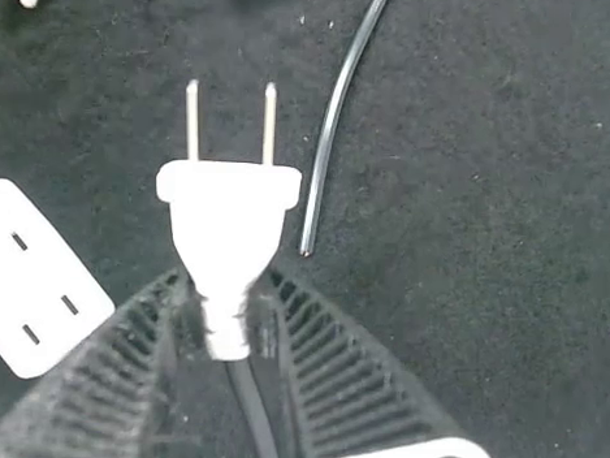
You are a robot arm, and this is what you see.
**Question:** Check if the point at (x=485, y=13) is closer to camera than the point at (x=234, y=325).
1: No
2: Yes
**Answer:** 1

**Question:** Which is farther away in this picture, the point at (x=102, y=443) or the point at (x=217, y=146)?
1: the point at (x=102, y=443)
2: the point at (x=217, y=146)
**Answer:** 2

**Question:** The point at (x=359, y=91) from the point at (x=540, y=115), distance?
1: 60.0 cm
2: 6.9 cm
3: 29.2 cm
4: 14.2 cm
**Answer:** 2

**Question:** So how far is the point at (x=102, y=443) from the point at (x=234, y=325)?
1: 0.8 cm
2: 7.9 cm
3: 1.8 cm
4: 3.7 cm
**Answer:** 4

